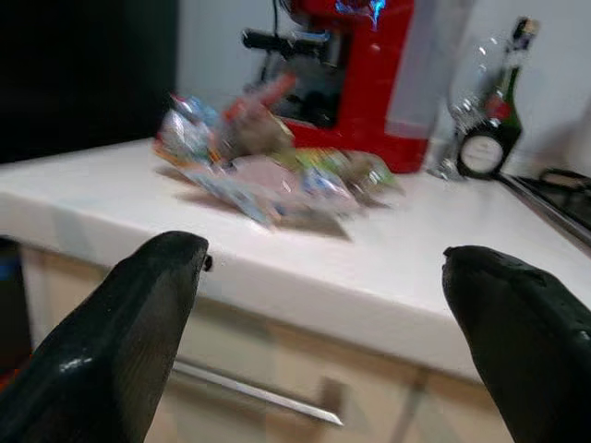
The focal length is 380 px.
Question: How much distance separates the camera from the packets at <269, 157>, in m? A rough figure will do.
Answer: Estimated at 0.28 metres.

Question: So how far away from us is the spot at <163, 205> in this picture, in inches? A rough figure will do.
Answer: Around 10 inches.

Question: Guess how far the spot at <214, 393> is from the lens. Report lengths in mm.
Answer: Looks like 274 millimetres.

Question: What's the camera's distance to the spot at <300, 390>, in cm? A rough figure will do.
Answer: Looks like 25 centimetres.

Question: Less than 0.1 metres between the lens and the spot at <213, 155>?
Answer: No

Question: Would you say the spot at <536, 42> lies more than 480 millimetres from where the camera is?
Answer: Yes

